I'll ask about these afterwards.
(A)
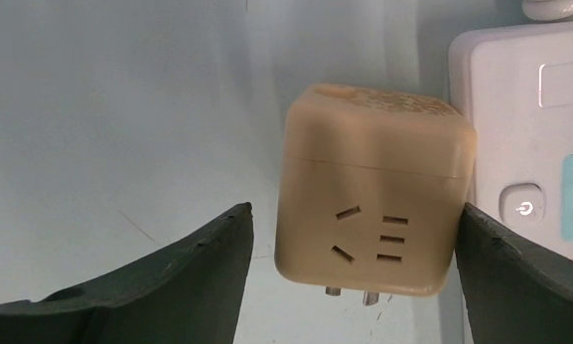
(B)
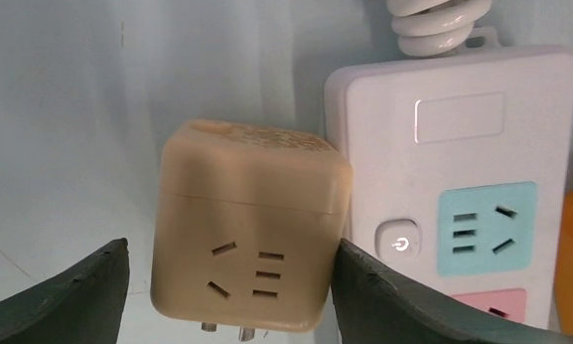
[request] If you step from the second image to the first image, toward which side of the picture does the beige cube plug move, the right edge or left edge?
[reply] right edge
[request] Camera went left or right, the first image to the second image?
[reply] right
